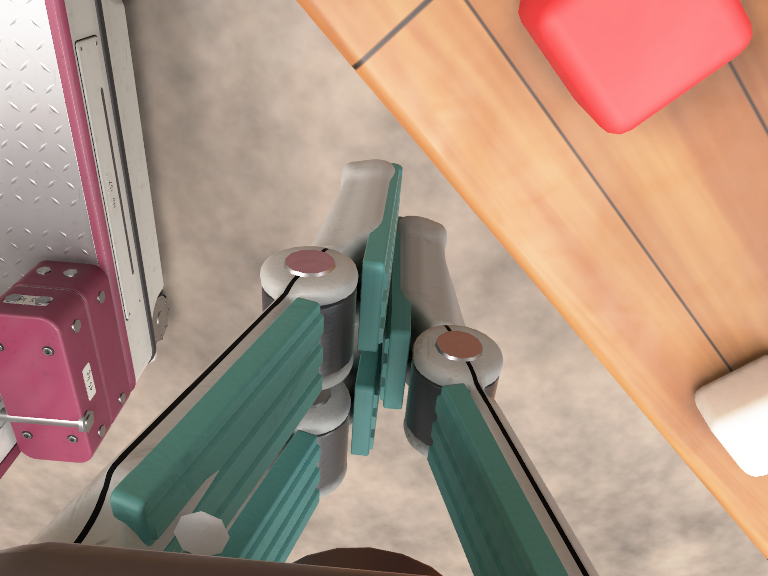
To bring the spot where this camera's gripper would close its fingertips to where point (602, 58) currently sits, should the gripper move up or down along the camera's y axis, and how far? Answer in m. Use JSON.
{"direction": "up", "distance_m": 0.076}

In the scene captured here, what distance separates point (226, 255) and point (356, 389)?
1145 mm

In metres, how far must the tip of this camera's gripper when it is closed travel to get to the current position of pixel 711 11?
0.148

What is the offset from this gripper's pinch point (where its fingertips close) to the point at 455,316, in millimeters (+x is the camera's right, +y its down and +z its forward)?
(12, 7, -24)

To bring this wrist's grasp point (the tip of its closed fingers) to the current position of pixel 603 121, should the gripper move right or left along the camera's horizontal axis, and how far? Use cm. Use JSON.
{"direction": "right", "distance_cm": 7.8}

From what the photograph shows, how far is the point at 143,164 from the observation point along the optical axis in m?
1.050

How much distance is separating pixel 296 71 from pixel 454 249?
444 mm

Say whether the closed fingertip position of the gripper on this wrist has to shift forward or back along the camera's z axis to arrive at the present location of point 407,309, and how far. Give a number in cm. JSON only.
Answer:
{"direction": "back", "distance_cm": 2.6}

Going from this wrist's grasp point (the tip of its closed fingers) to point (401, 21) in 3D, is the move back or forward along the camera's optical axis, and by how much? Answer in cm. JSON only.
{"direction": "forward", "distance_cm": 11.5}

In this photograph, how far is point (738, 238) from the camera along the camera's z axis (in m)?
0.291

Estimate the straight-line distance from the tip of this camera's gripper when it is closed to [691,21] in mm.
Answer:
143

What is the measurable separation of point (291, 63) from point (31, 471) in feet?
4.265

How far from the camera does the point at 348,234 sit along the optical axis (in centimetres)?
10.1

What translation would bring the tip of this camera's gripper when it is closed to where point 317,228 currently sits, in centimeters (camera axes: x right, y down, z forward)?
(-13.2, -11.6, 103.1)

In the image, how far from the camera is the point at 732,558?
5.339 feet

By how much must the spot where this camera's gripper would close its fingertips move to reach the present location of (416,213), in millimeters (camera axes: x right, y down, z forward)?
(61, -142, 1005)

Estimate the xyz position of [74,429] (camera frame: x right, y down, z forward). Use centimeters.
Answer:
(-48.3, 22.1, 92.2)

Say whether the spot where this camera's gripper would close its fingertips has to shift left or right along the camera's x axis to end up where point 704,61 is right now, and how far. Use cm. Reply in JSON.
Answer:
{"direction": "right", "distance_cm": 10.6}

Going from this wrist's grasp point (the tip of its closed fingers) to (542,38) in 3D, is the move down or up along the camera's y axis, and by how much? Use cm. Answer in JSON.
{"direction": "up", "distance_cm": 8.4}

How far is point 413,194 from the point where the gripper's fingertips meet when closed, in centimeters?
100.2
